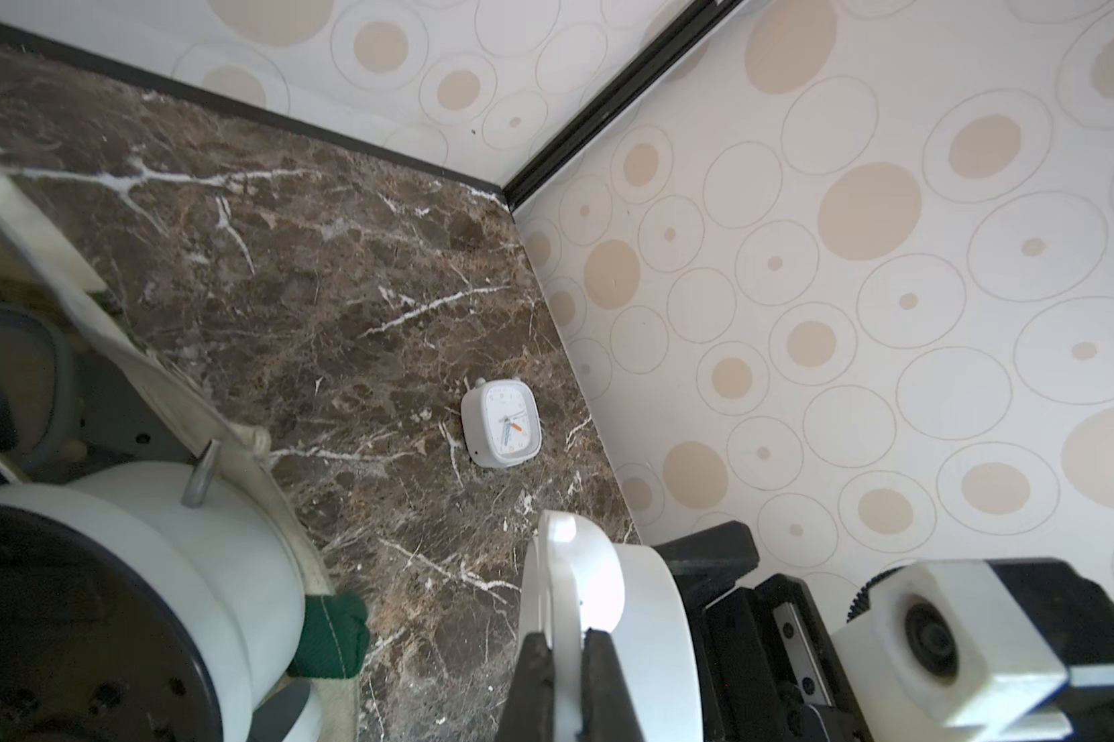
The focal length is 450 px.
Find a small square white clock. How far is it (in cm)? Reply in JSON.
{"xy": [502, 425], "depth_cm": 51.3}
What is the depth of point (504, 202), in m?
0.749
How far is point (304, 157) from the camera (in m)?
0.475
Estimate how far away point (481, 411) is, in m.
0.487
